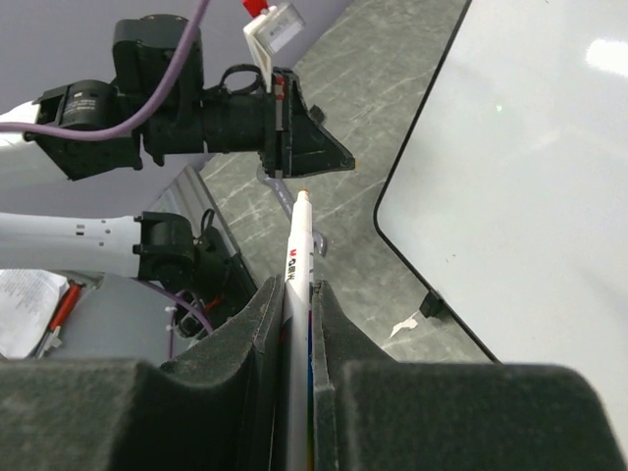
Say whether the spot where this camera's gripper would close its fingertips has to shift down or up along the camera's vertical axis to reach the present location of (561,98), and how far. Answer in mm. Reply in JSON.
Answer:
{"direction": "up", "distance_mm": 116}

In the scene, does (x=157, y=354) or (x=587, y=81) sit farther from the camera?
(x=157, y=354)

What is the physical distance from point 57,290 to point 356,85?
754mm

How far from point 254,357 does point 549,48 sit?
1.098 feet

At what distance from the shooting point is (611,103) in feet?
0.902

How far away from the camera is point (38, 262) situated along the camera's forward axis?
0.486 meters

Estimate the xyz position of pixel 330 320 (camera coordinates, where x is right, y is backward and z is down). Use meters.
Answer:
(0.004, -0.103, 0.020)

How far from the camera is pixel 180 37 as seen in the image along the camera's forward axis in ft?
1.094

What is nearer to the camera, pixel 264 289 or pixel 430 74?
pixel 264 289

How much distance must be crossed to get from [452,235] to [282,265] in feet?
0.862

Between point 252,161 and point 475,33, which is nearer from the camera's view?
point 475,33

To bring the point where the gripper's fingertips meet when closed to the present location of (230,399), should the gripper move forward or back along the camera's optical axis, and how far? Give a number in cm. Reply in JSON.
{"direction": "back", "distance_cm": 9.5}

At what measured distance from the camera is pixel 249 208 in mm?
675

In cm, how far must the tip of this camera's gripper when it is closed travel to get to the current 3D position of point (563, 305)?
24.4

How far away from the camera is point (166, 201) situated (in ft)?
2.706

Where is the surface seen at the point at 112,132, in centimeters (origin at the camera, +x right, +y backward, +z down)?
(-17.0, -35.6, -8.6)

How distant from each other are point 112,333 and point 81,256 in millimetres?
313

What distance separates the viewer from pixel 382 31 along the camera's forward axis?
2.169 ft

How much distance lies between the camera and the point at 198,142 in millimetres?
396

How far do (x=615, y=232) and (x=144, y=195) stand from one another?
0.770m

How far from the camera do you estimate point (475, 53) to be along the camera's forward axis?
363 mm

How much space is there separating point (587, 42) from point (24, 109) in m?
0.460

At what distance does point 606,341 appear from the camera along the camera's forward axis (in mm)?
281

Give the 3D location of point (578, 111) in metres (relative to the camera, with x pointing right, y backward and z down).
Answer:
(0.184, -0.292, -0.086)

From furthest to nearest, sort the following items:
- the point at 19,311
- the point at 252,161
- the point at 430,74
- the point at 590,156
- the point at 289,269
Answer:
the point at 19,311
the point at 252,161
the point at 430,74
the point at 590,156
the point at 289,269

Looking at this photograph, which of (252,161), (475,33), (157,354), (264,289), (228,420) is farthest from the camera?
(252,161)

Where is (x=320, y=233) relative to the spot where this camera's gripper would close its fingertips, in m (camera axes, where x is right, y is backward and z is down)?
(0.013, -0.417, -0.021)
